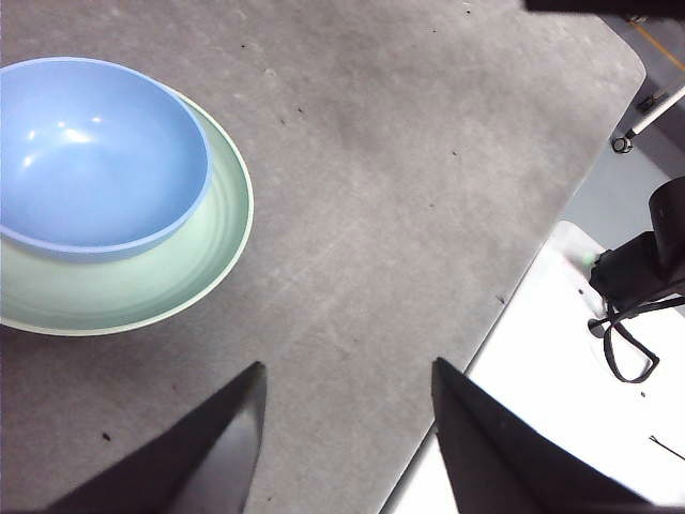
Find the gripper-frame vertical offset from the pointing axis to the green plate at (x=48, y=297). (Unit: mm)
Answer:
The TCP, moving up or down in gripper coordinates to center on the green plate at (x=48, y=297), needs to go 43 mm down.
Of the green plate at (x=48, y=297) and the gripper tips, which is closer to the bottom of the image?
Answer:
The gripper tips are nearer the bottom of the image than the green plate at (x=48, y=297).
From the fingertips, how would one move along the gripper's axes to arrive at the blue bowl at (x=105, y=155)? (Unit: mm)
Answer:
The fingertips need to go 160 mm to the left, 22 mm up and 216 mm forward.
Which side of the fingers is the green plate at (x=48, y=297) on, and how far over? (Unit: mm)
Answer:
Roughly 166 mm to the left for the green plate at (x=48, y=297).
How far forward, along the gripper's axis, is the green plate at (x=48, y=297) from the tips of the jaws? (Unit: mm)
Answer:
About 138 mm.
